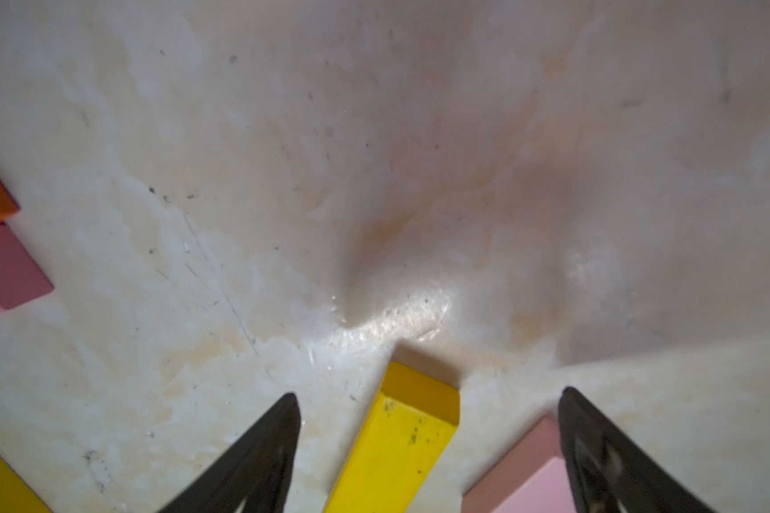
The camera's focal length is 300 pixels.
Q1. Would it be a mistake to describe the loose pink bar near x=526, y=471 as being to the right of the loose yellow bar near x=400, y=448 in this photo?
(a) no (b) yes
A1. (a)

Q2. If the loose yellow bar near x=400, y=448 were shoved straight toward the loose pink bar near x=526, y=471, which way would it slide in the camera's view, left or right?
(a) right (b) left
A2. (a)

